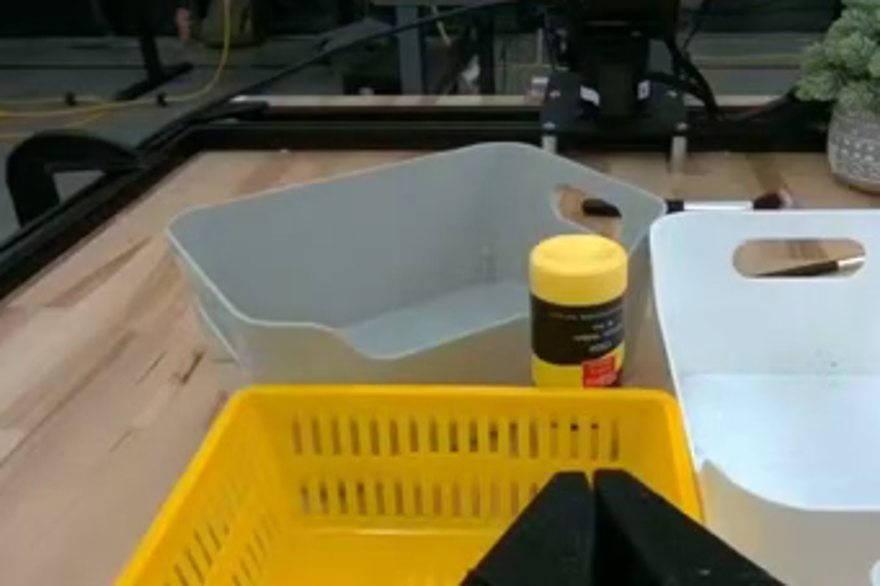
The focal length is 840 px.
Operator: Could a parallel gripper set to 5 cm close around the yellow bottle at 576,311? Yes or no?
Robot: yes
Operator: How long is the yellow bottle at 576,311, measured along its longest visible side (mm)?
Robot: I make the yellow bottle at 576,311 about 53 mm.
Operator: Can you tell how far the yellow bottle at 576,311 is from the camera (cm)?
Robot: Its depth is about 28.3 cm.
